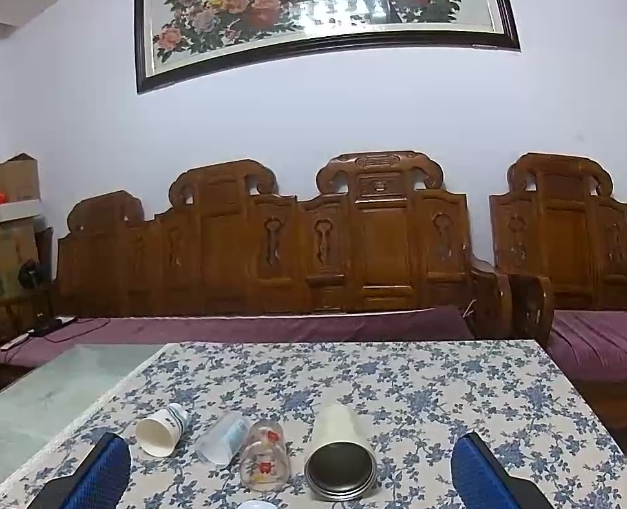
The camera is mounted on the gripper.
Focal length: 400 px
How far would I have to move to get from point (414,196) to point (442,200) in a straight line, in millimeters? 116 millimeters
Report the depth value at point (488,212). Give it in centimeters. 156.8 centimeters
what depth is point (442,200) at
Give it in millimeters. 1570 millimeters
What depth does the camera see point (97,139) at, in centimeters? 190.8 centimeters
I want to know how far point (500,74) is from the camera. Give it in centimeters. 149.0 centimeters
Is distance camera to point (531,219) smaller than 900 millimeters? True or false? false
